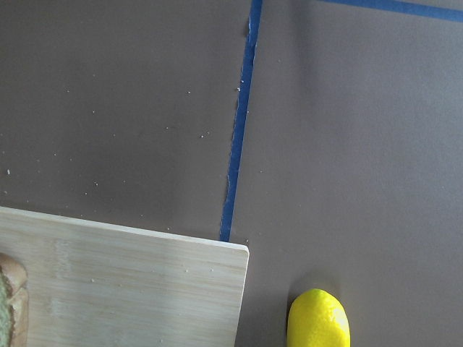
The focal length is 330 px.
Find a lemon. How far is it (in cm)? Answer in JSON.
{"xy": [317, 319], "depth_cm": 29.0}
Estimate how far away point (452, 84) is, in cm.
31.9
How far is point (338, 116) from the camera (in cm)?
32.0
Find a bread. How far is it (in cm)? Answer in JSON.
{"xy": [13, 276], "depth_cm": 29.8}
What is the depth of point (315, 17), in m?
0.313
